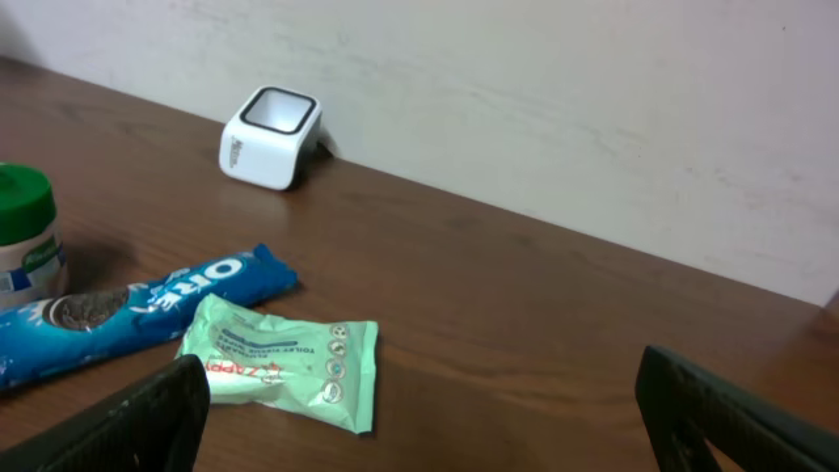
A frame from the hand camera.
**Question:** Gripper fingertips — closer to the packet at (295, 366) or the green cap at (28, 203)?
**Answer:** The packet.

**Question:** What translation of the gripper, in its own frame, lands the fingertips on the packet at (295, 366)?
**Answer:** Left 74 mm, down 109 mm and forward 129 mm.

